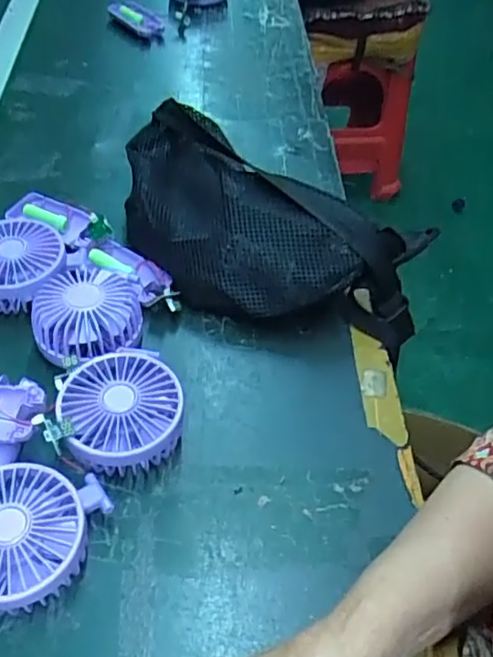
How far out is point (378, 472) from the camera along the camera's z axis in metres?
0.43

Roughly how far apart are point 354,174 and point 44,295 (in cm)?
159.4

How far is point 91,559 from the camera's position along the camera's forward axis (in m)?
0.37

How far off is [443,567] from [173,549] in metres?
0.17

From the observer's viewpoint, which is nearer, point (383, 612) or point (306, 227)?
point (383, 612)

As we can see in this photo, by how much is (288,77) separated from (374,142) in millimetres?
1091

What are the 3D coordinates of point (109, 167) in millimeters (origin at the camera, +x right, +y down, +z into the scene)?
(-152, -177, 668)

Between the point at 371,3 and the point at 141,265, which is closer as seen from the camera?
the point at 141,265

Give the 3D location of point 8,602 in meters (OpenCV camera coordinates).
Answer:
(-0.134, 0.154, 0.318)

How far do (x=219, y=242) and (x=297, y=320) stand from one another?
0.09 metres

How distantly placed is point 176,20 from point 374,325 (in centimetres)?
63.3

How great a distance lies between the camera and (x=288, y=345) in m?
0.51

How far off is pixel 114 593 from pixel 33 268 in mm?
277

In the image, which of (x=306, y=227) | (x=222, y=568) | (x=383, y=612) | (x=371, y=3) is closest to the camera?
(x=383, y=612)

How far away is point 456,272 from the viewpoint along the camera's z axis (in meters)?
1.78

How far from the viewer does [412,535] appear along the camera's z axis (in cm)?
32.9

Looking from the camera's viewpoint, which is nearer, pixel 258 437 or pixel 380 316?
pixel 258 437

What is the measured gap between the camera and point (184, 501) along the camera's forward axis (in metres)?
0.40

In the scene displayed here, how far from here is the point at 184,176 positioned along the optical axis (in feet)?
1.89

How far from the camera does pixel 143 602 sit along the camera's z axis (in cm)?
35.8

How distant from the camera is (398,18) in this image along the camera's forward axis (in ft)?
5.44

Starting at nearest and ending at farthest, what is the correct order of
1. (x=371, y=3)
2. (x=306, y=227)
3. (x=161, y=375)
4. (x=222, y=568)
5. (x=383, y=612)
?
(x=383, y=612), (x=222, y=568), (x=161, y=375), (x=306, y=227), (x=371, y=3)

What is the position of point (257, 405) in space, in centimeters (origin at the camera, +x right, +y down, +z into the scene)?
(0.8, 6.0, 46.2)
